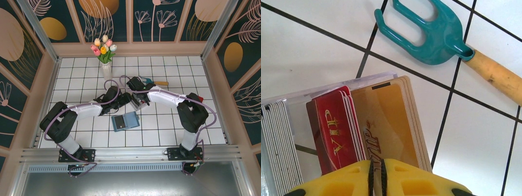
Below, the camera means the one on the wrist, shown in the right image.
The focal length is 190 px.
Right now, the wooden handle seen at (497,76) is 7 inches from the gripper tips.
